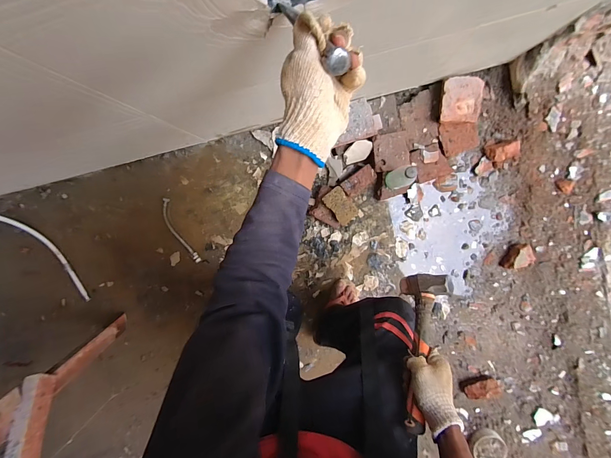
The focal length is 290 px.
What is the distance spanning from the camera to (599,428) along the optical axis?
967mm

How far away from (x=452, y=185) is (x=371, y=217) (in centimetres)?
27.4

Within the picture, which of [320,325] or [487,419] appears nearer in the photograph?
[320,325]

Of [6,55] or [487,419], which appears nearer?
[6,55]

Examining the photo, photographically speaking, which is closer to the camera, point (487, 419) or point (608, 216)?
point (608, 216)

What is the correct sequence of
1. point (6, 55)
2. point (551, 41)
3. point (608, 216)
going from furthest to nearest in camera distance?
1. point (608, 216)
2. point (551, 41)
3. point (6, 55)

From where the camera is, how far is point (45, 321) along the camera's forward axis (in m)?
1.015

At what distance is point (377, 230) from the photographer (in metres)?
0.981

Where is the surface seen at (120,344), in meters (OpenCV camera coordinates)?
(-0.635, 0.394, 1.010)

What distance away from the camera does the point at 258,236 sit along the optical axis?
312 millimetres

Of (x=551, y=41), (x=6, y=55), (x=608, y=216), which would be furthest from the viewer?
(x=608, y=216)

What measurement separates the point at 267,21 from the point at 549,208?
990mm

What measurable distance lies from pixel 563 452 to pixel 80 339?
170.4 centimetres

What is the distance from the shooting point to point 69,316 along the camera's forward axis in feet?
3.313

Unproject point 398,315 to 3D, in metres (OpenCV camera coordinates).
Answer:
(0.196, 0.182, 0.618)

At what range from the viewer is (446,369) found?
0.504 m

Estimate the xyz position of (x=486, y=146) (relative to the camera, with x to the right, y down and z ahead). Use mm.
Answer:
(561, -255, 911)

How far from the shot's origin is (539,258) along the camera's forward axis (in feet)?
3.052

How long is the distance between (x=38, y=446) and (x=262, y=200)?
800 mm

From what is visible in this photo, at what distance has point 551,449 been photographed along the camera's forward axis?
1016mm

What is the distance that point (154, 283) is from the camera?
3.318 ft

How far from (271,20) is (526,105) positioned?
0.832 meters

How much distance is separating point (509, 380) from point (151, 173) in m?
1.385
